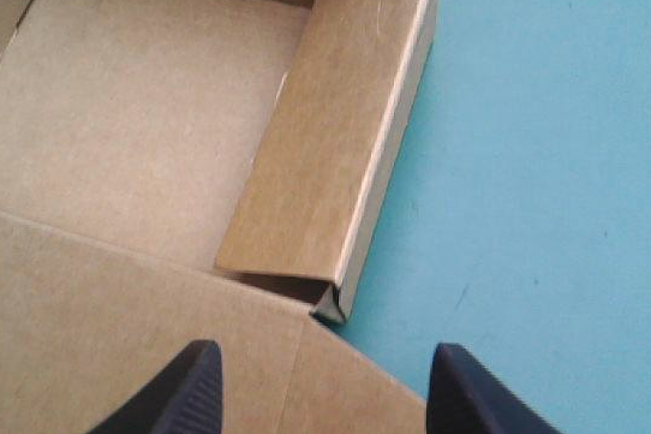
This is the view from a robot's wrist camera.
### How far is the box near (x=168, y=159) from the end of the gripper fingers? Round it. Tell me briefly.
About 24cm.

